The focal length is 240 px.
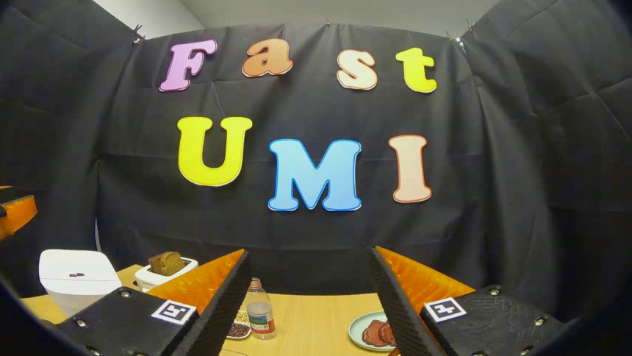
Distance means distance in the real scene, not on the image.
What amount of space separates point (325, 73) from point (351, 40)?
292 millimetres

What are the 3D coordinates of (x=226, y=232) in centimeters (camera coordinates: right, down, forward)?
(-33.8, 24.6, 84.4)

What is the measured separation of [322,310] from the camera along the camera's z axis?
0.622 metres

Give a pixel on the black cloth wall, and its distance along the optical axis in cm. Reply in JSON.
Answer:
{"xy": [308, 229], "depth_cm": 85.1}

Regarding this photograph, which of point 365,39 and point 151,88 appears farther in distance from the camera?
point 365,39

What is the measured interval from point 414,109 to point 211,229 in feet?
3.338

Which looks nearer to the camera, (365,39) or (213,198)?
(213,198)

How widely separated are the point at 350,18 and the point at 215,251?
2.597 metres

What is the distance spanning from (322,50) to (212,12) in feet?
6.792

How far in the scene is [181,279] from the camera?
0.318 feet

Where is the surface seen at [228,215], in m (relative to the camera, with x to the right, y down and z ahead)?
(-0.332, 0.171, 0.851)

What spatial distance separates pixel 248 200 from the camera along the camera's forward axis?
86.0 cm

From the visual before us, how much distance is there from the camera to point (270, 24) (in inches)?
36.72

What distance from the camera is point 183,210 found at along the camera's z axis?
840 mm

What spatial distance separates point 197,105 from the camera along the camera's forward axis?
2.820ft

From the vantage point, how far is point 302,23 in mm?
951

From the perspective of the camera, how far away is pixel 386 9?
5.576ft

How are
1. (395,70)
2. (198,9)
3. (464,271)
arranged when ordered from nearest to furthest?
(464,271), (395,70), (198,9)
